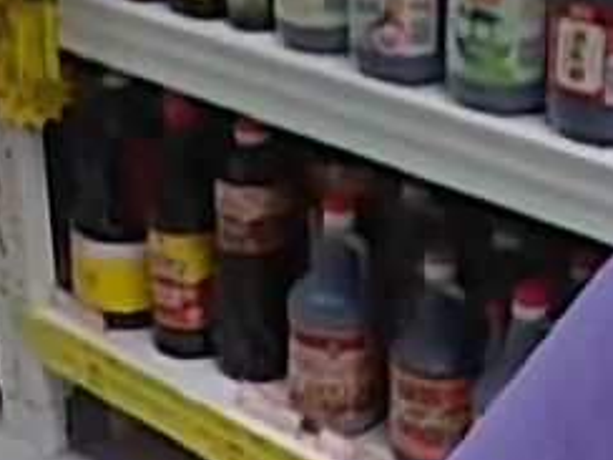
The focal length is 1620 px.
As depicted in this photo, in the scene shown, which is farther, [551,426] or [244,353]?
[244,353]

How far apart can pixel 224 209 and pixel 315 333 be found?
16.1 centimetres

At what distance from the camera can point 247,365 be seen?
5.068ft

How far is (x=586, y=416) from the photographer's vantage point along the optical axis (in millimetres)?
272

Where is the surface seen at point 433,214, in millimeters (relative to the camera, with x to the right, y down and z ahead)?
(116, -14, 1484)

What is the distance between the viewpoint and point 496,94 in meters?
1.239

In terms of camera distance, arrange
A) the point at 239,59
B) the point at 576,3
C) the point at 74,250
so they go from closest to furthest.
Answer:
1. the point at 576,3
2. the point at 239,59
3. the point at 74,250

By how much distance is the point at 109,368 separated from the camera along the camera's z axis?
1596 millimetres

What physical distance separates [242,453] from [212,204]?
23.5 cm

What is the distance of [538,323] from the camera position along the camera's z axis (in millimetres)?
1300

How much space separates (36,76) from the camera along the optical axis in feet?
5.189

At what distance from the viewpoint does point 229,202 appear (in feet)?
5.009

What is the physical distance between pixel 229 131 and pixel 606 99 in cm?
49.0

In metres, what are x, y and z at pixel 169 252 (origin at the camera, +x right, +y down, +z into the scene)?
(-0.130, 0.021, 1.549)

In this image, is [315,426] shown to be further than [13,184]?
No

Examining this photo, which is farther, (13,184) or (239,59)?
(13,184)

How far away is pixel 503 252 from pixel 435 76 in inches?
10.45

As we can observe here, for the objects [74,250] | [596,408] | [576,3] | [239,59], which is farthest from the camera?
[74,250]

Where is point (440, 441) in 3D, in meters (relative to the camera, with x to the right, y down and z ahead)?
(0.114, 0.179, 1.381)

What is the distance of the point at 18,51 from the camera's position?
1.560 m

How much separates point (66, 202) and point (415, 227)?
1.263ft

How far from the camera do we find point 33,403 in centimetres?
171.1

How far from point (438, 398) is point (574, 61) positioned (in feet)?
1.144
